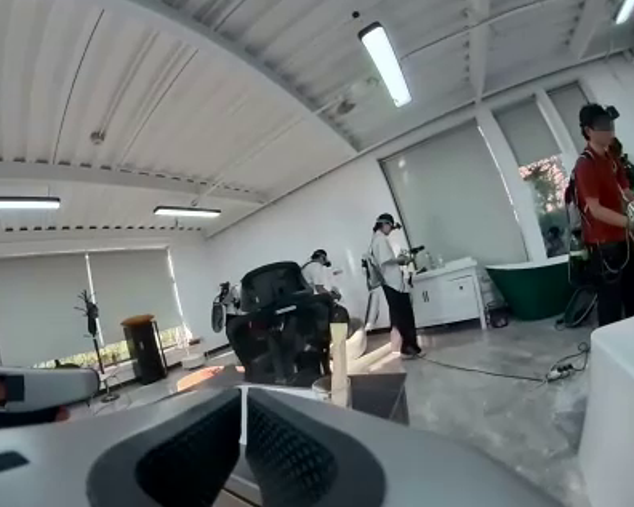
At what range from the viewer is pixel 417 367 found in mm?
2301

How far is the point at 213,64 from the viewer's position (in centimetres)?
156.4

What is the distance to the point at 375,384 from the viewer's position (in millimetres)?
639

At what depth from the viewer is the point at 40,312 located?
2128mm

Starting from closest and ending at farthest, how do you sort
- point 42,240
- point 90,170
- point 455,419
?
1. point 455,419
2. point 90,170
3. point 42,240

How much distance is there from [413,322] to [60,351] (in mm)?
5115

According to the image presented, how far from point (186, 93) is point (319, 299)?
205.1 centimetres

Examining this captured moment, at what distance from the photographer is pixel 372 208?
3.82 metres

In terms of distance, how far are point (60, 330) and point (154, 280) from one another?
76.41 inches

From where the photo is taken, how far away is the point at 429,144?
348.9cm

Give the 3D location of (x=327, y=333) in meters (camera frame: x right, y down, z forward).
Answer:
(0.059, 0.383, 1.145)

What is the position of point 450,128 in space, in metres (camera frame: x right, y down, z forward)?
(2.011, -1.799, 3.333)

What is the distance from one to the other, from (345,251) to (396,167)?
153.5 cm

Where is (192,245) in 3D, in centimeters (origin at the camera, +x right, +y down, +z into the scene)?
(-247.7, -19.4, 443.7)

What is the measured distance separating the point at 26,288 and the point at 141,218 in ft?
7.72

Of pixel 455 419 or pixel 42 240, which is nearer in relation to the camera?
pixel 455 419

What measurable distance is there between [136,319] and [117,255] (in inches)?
51.81

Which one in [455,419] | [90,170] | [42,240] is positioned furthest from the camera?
[42,240]

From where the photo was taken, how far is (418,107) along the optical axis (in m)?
3.16

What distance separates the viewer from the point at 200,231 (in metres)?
4.64

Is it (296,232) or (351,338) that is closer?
(351,338)

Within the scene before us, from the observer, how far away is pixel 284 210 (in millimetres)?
4466

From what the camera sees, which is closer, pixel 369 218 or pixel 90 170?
pixel 90 170
